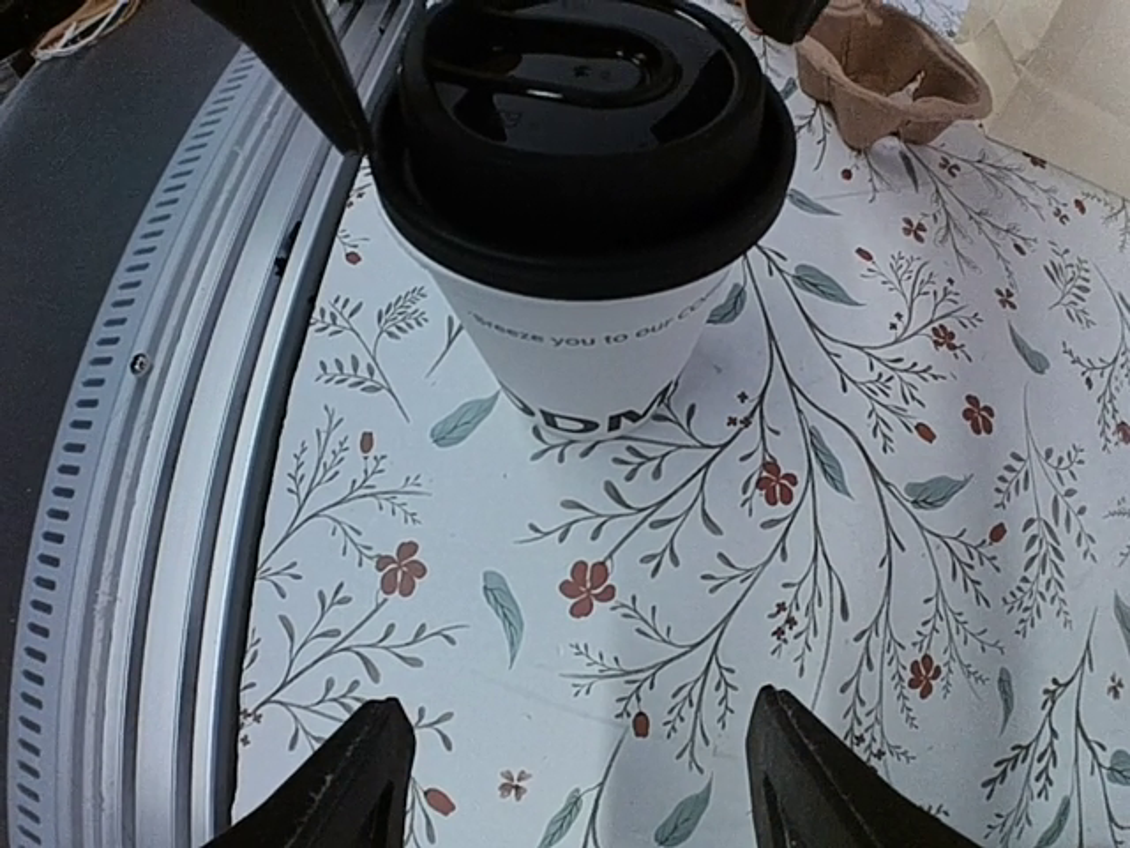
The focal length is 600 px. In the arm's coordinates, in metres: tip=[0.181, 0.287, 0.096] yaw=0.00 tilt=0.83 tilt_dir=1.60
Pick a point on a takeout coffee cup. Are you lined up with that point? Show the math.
Takeout coffee cup: pixel (583, 159)
Going straight down, the gripper lands at: (587, 695)
Offset right in the picture ~ 0.005 m
Offset up in the picture ~ 0.083 m
Picture right, in the arm's axes = (cos(yaw), sin(yaw)) = (cos(0.00), sin(0.00)) = (1.000, 0.000)
Picture up, in the arm's axes = (-sin(yaw), cos(yaw)) = (0.000, 1.000)
Move = offset right * picture right + offset up * picture up = 0.005 * (1.000, 0.000) + 0.083 * (0.000, 1.000) = (0.005, 0.083) m
Target = tip + move = (0.181, 0.287) + (0.005, 0.083) = (0.186, 0.370) m
Length of the move = sqrt(0.005**2 + 0.083**2) = 0.083 m
Lined up (within 0.02 m)? 0.083 >= 0.02, so no
